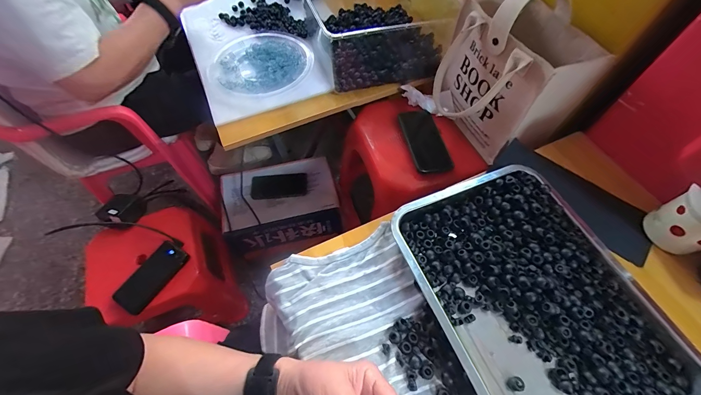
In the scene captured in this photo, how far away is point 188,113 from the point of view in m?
0.776

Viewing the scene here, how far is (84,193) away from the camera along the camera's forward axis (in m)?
1.084

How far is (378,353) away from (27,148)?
33.95 inches

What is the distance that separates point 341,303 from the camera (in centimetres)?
40.3

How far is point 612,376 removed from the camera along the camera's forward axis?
1.110 feet

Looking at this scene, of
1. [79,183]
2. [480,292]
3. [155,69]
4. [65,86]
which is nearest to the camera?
[480,292]

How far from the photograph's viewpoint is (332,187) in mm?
882

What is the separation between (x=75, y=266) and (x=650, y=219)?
4.754ft

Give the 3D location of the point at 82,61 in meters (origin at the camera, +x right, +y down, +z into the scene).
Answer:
(-0.444, -0.226, 0.501)

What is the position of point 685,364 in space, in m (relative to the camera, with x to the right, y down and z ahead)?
(0.385, 0.192, 0.347)

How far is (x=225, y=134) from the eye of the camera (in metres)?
0.610

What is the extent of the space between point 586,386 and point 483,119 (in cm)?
43.1

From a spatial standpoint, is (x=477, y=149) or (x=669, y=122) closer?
(x=669, y=122)

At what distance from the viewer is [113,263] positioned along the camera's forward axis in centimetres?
71.2

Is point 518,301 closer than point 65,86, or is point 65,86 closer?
point 518,301

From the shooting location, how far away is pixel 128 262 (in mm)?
719

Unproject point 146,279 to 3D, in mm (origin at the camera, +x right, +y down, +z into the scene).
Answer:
(-449, 180, 663)

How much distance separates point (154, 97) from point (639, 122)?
0.941 m

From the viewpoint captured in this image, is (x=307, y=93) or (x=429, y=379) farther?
(x=307, y=93)

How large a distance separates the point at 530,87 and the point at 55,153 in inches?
38.70

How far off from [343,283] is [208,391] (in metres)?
0.193

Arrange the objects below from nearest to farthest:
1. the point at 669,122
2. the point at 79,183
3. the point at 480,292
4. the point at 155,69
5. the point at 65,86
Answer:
the point at 480,292 < the point at 669,122 < the point at 65,86 < the point at 155,69 < the point at 79,183

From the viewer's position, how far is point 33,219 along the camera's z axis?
3.530 ft
